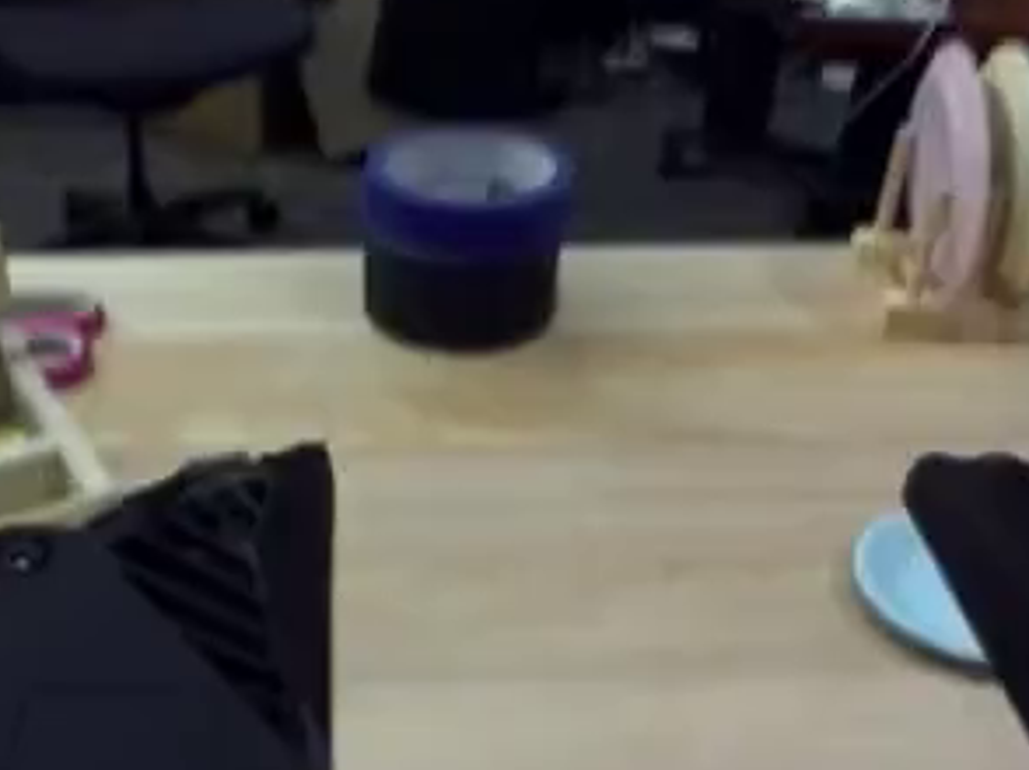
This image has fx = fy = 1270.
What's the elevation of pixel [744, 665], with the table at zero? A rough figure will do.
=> 0.00 m
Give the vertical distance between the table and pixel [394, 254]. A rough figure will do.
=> 0.05 m
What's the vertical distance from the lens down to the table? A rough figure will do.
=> 0.30 m
